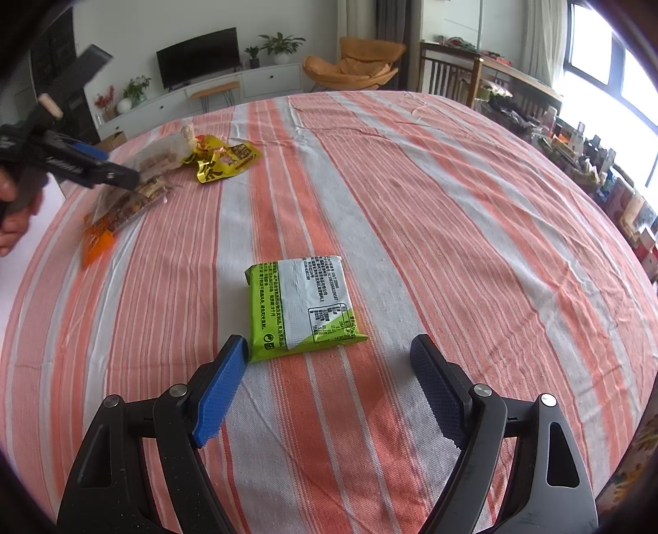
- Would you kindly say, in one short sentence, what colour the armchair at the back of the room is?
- The armchair is tan brown.
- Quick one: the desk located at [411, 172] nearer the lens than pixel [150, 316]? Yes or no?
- no
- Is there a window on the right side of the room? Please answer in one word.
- Yes
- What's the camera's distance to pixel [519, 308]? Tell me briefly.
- Pixel [519, 308] sits about 5.1 inches away.
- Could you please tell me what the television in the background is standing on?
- The television is on a long white cabinet.
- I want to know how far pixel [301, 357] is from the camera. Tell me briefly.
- Maybe 4.7 inches.
